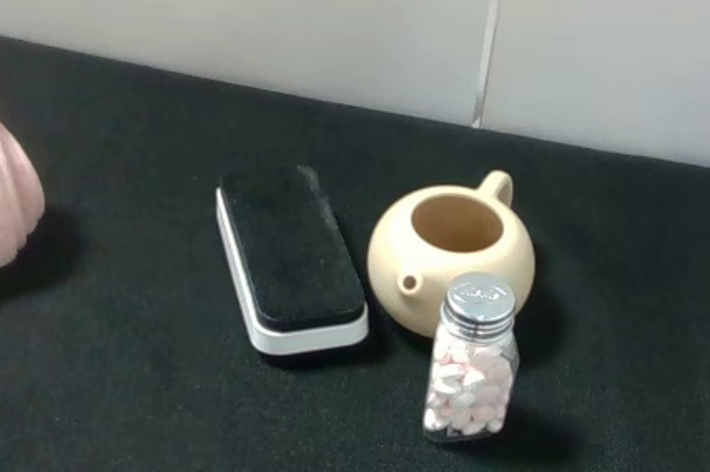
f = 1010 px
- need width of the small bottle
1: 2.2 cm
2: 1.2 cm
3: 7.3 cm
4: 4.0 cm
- 4
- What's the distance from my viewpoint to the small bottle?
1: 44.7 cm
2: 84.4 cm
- 1
